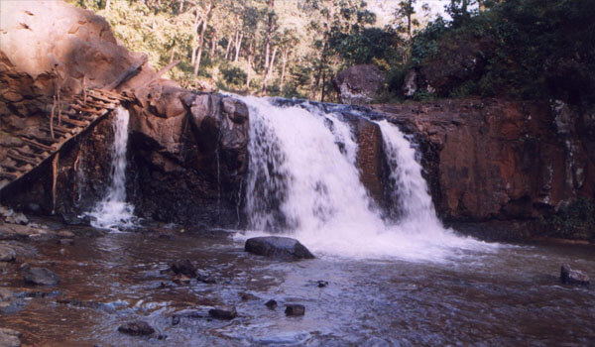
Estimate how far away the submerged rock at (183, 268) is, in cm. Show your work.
Edge pixels: (169, 265), (197, 272)
True size ≈ 37.2 cm
Size in pixels = √((197 - 169)² + (272 - 265)²) = 29 px
Focal length ≈ 460 px
Distance = focal length · true size / size in pixels = 460 · 37.2 / 29 = 590.1 cm
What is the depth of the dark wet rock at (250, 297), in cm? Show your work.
Edge pixels: (240, 297), (259, 297)
True size ≈ 20.8 cm
Size in pixels = 259 - 240 = 19 px
Distance = focal length · true size / size in pixels = 460 · 20.8 / 19 = 503.6 cm
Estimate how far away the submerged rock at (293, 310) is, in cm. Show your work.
Edge pixels: (284, 310), (305, 310)
True size ≈ 21.4 cm
Size in pixels = 305 - 284 = 21 px
Distance = focal length · true size / size in pixels = 460 · 21.4 / 21 = 468.8 cm
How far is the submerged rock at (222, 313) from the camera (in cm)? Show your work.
Edge pixels: (207, 313), (237, 313)
True size ≈ 28.8 cm
Size in pixels = 237 - 207 = 30 px
Distance = focal length · true size / size in pixels = 460 · 28.8 / 30 = 441.6 cm
